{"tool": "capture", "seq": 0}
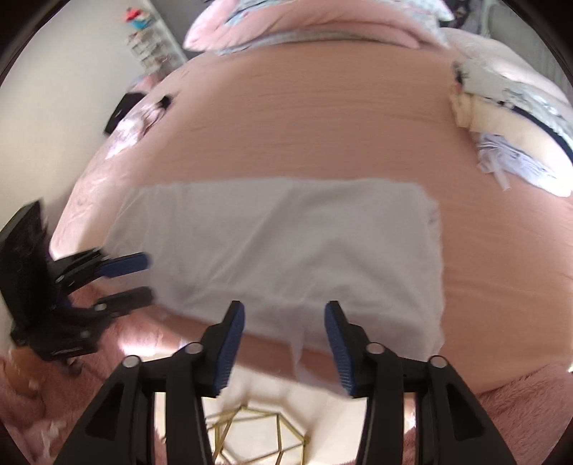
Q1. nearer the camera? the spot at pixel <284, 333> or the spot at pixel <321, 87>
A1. The spot at pixel <284, 333>

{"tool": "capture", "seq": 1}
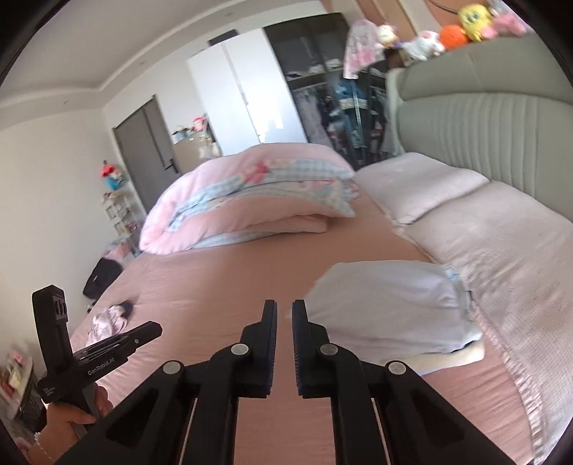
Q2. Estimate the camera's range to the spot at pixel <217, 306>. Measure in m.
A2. 0.549m

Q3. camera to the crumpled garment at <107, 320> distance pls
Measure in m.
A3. 0.574m

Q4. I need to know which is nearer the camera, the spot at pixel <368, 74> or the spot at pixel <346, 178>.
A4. The spot at pixel <346, 178>

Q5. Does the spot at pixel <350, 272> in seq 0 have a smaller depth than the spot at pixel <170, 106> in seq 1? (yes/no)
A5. Yes

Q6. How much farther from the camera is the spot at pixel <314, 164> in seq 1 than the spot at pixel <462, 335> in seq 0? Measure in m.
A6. 0.556m

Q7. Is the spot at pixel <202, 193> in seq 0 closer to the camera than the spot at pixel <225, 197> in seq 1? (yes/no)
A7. Yes

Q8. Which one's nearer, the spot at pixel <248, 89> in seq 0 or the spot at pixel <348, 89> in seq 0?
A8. The spot at pixel <348, 89> in seq 0

